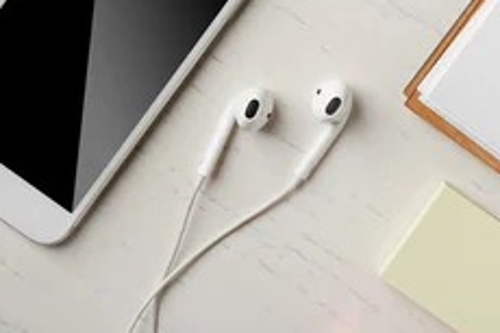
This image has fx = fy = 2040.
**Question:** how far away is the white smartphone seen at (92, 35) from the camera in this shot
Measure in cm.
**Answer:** 67.9

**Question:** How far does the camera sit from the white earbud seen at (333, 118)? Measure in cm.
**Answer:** 67.5

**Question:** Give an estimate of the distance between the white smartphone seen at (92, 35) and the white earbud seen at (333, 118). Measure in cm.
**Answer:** 8.5

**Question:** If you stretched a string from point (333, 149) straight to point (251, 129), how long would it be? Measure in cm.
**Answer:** 3.0

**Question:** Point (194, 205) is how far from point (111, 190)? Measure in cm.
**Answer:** 2.8

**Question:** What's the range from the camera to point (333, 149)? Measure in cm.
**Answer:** 68.8

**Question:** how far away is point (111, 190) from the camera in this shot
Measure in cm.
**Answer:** 68.7

